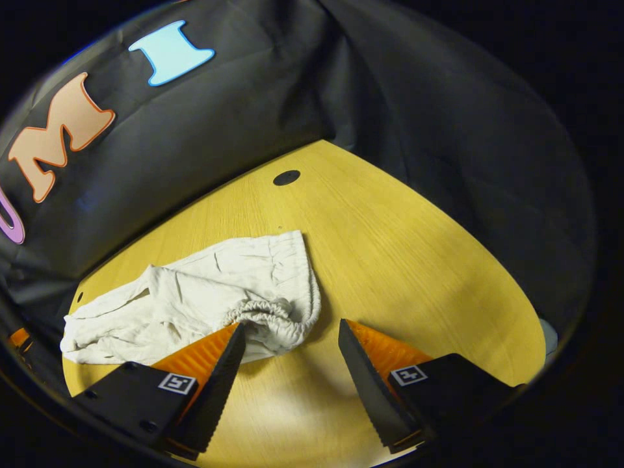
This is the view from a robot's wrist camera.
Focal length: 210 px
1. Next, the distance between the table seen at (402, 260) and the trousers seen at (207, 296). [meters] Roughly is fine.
Straight line: 0.21 meters.
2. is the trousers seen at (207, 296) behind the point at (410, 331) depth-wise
Yep.
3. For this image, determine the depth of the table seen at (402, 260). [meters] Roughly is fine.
Maybe 0.19 meters.
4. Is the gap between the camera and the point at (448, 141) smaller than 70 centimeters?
Yep.
